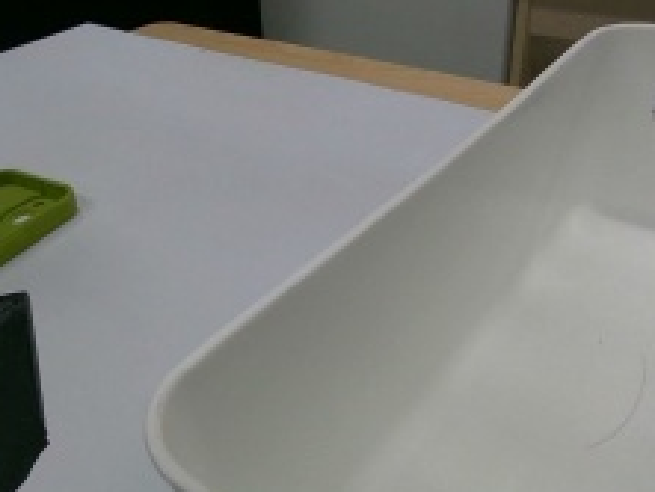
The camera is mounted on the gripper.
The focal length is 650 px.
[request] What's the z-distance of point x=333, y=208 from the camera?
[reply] 35.7 centimetres
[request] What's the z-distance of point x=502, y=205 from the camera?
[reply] 24.7 centimetres
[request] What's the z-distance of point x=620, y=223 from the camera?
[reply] 32.3 centimetres
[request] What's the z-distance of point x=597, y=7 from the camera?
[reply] 139.8 centimetres
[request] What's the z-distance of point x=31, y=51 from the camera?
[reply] 65.1 centimetres
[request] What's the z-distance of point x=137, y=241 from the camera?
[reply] 34.2 centimetres
